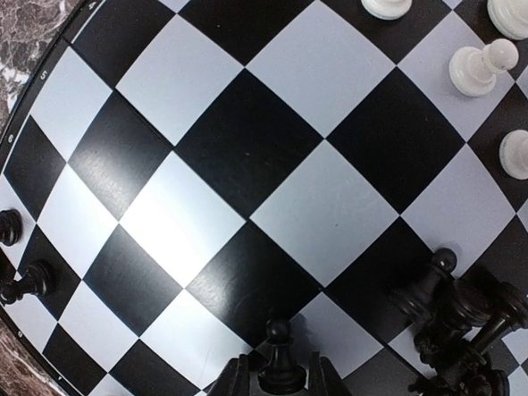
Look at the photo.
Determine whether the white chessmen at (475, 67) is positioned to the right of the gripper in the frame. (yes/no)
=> Yes
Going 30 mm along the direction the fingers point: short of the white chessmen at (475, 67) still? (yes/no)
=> No
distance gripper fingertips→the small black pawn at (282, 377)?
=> 1 cm
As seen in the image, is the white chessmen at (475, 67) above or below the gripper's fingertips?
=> Above
